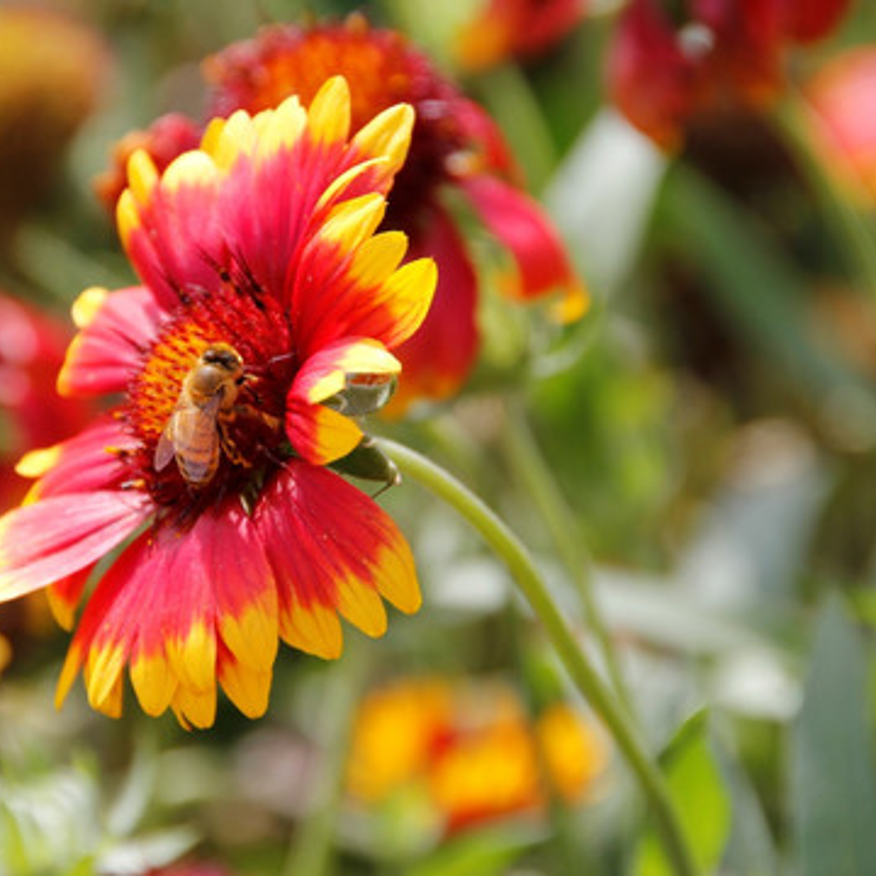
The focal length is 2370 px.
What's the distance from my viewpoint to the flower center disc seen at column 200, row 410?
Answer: Estimated at 23.9 cm.
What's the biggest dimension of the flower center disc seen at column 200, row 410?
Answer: I'd put the flower center disc seen at column 200, row 410 at 2.4 cm.
